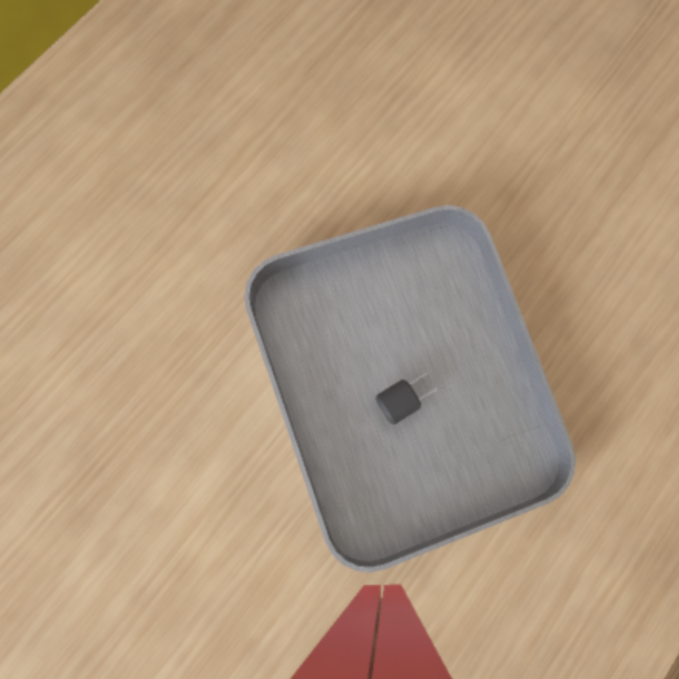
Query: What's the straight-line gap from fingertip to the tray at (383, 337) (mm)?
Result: ~288 millimetres
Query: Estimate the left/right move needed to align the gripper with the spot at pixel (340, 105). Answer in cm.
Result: left 4.7 centimetres
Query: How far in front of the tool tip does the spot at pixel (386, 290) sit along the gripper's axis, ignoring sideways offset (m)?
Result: ~0.295 metres
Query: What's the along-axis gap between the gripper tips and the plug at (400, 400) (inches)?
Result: ~9.9 inches
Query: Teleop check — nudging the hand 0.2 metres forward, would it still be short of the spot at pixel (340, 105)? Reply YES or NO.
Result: YES
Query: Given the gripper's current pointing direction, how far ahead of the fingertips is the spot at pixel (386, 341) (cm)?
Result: ~28.4 centimetres
